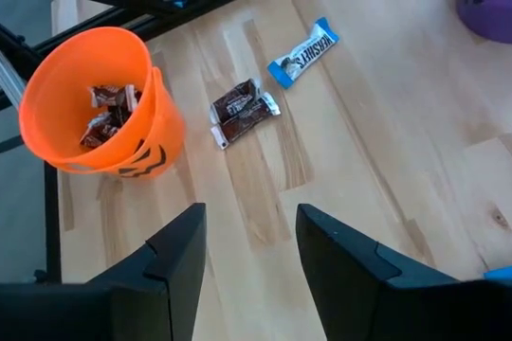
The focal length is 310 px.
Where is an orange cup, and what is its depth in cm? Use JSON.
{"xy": [128, 142], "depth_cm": 27.6}
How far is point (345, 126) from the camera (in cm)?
32.4
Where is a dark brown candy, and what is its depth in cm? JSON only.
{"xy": [243, 106], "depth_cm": 35.2}
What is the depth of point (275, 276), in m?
0.297
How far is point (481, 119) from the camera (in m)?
0.287
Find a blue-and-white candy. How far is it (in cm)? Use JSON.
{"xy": [306, 53], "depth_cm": 34.4}
